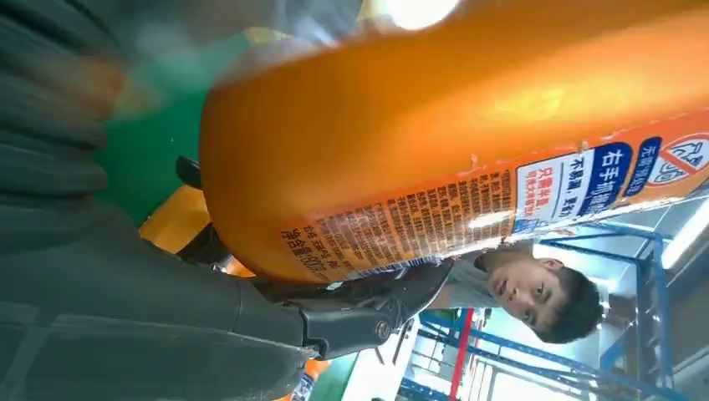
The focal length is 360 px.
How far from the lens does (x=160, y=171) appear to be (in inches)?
11.19

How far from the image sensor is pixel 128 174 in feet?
0.859

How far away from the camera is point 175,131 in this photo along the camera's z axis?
289 millimetres

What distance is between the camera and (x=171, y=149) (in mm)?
289

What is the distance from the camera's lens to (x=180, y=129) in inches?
11.51

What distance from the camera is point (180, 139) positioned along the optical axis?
0.965 feet

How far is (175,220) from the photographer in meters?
0.251
